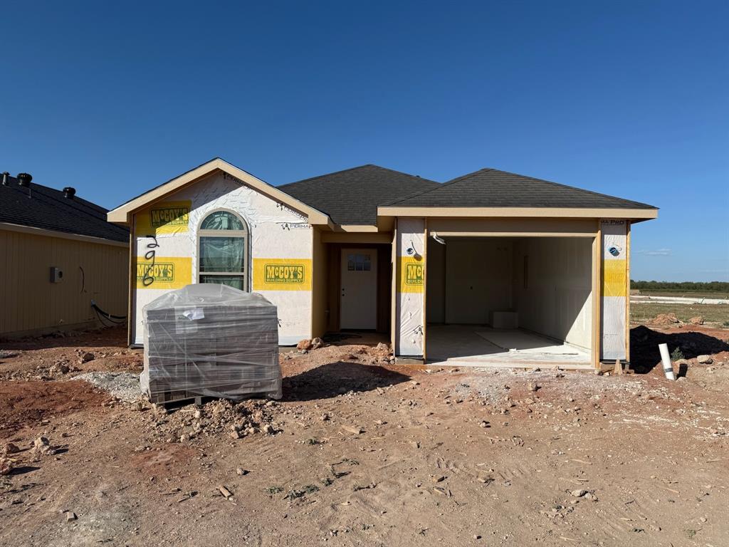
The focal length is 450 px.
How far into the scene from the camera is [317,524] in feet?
10.5

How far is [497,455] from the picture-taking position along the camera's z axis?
179 inches

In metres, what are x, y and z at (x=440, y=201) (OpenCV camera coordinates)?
(1.44, -1.37, 8.54)

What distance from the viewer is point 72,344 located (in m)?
11.1

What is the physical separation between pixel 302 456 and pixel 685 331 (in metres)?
13.9

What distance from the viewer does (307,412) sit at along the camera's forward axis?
18.8 feet

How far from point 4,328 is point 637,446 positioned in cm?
1332

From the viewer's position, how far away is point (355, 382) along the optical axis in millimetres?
7148

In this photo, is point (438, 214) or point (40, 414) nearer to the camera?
point (40, 414)

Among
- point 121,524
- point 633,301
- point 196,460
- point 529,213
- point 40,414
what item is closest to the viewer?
point 121,524

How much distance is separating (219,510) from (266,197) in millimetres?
7418

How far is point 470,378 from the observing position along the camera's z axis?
293 inches

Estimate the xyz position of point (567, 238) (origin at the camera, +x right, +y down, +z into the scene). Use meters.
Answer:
(4.74, -0.81, 10.48)

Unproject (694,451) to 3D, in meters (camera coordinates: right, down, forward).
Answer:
(3.42, 1.84, 4.66)

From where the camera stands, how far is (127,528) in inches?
123

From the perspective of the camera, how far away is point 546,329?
473 inches

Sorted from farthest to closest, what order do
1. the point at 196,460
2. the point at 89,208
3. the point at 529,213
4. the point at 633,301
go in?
the point at 633,301 → the point at 89,208 → the point at 529,213 → the point at 196,460

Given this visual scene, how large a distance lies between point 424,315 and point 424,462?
4447mm

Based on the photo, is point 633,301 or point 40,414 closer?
point 40,414

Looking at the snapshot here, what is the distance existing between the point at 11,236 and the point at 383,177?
34.5 feet

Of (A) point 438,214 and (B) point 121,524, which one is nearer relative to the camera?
(B) point 121,524

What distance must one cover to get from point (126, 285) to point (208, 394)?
41.2 feet

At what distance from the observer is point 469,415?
19.0 ft
